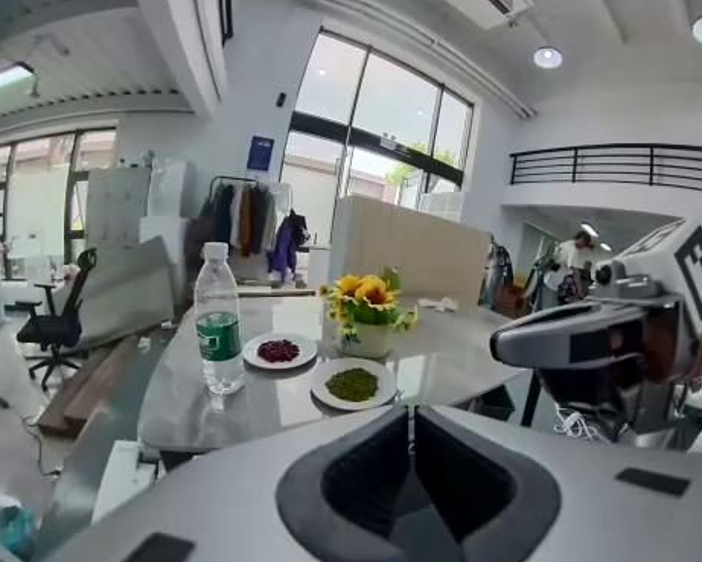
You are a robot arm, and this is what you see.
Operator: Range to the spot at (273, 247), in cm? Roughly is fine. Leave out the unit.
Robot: 302
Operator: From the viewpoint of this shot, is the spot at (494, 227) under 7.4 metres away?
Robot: Yes.
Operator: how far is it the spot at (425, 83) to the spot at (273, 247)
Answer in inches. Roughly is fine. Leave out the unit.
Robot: 170
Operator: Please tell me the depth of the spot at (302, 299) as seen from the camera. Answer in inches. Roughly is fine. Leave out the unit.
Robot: 35
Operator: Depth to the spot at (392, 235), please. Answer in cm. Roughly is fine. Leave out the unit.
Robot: 110
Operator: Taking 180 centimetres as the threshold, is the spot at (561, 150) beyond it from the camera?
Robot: Yes.
